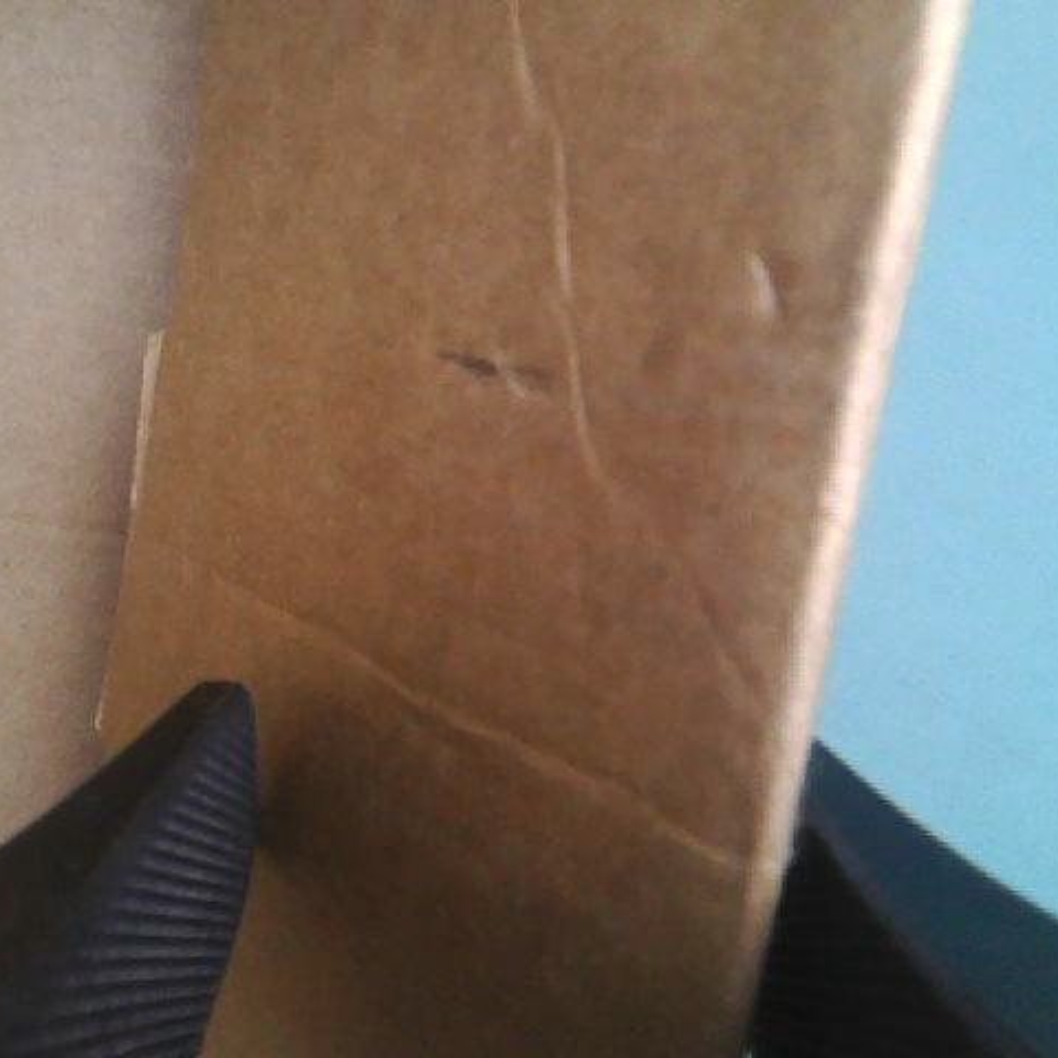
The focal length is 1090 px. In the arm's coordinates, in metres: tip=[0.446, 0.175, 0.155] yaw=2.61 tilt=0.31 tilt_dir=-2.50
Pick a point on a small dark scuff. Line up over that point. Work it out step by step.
Small dark scuff: at (494, 364)
Where the gripper would land: (481, 764)
Error right in the image ≈ -0.002 m
Error up in the image ≈ 0.044 m
Image right, in the arm's axes = (cos(yaw), sin(yaw)) = (cos(2.61), sin(2.61)) = (-0.862, 0.507)
Image up, in the arm's axes = (-sin(yaw), cos(yaw)) = (-0.507, -0.862)
Move = error right · image right + error up · image up = -0.002 · (-0.862, 0.507) + 0.044 · (-0.507, -0.862) = (-0.021, -0.039) m
Goal = tip + move = (0.446, 0.175) + (-0.021, -0.039) = (0.425, 0.136) m
Distance to move = √((-0.021)² + (-0.039)²) = 0.044 m
Already lined up (within 0.02 m)? 0.044 ≥ 0.02, so no
